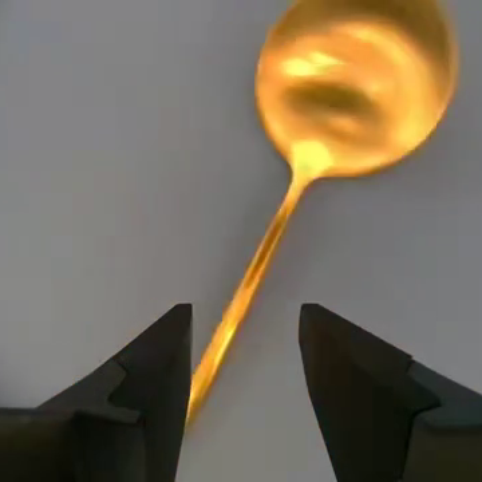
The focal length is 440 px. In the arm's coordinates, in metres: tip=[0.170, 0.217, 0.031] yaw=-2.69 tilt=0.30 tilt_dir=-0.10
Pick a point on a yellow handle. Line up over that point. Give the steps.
Yellow handle: pixel (241, 303)
Going straight down, the gripper lands at: (267, 272)
Gap right in the image ≈ -0.009 m
Gap up in the image ≈ -0.012 m
Image right, in the arm's axes = (cos(yaw), sin(yaw)) = (cos(-2.69), sin(-2.69)) = (-0.900, -0.436)
Image up, in the arm's axes = (-sin(yaw), cos(yaw)) = (0.436, -0.900)
Move = gap right * image right + gap up * image up = -0.009 * (-0.900, -0.436) + (-0.012) * (0.436, -0.900) = (0.003, 0.015) m
Target = tip + move = (0.170, 0.217) + (0.003, 0.015) = (0.173, 0.232) m
Length of the move = sqrt(0.003^2 + 0.015^2) = 0.015 m
Lined up to begin with (within 0.02 m)? 0.015 < 0.02, so yes
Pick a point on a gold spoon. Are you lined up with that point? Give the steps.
Gold spoon: pixel (356, 66)
Going straight down, the gripper lands at: (267, 272)
Gap right in the image ≈ 0.026 m
Gap up in the image ≈ 0.067 m
Image right, in the arm's axes = (cos(yaw), sin(yaw)) = (cos(-2.69), sin(-2.69)) = (-0.900, -0.436)
Image up, in the arm's axes = (-sin(yaw), cos(yaw)) = (0.436, -0.900)
Move = gap right * image right + gap up * image up = 0.026 * (-0.900, -0.436) + 0.067 * (0.436, -0.900) = (0.006, -0.072) m
Target = tip + move = (0.170, 0.217) + (0.006, -0.072) = (0.176, 0.145) m
Length of the move = sqrt(0.006^2 + (-0.072)^2) = 0.072 m
Lined up (within 0.02 m)? 0.072 >= 0.02, so no
